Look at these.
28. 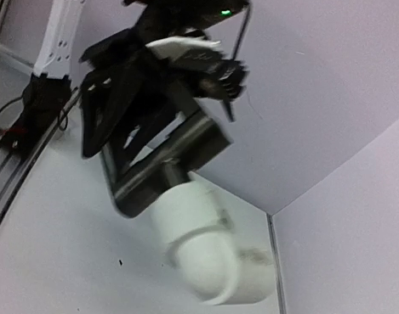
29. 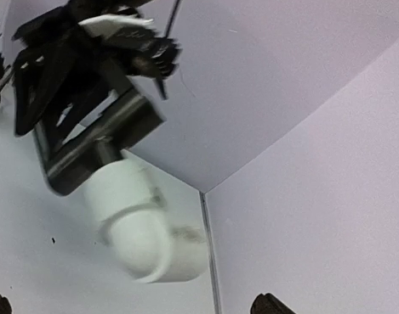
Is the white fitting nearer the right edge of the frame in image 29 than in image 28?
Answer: no
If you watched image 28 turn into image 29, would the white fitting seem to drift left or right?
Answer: left
